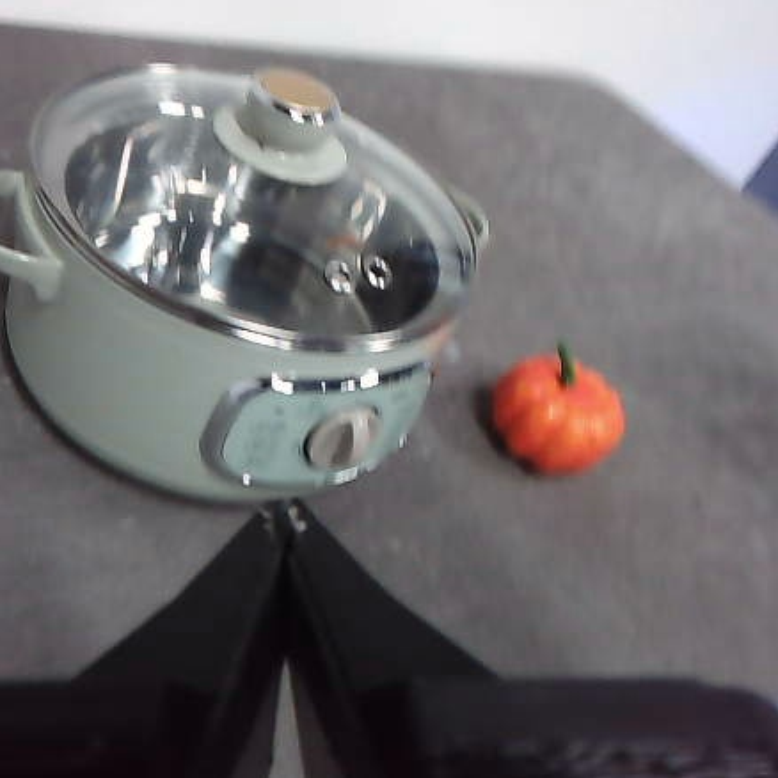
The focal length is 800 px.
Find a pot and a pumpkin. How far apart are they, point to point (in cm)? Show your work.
Pot: pixel (146, 381), depth ≈ 37.0 cm
Pumpkin: pixel (560, 416), depth ≈ 50.7 cm
Difference across the image ≈ 23.8 cm
Depth difference = 50.7 − 37.0 = 13.7 cm
Straight-line distance = √(difference across the image² + depth difference²) = √(23.8² + 13.7²) = 27.5 cm
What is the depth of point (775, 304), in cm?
81.6
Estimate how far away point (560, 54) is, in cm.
116.4
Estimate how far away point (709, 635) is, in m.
0.486
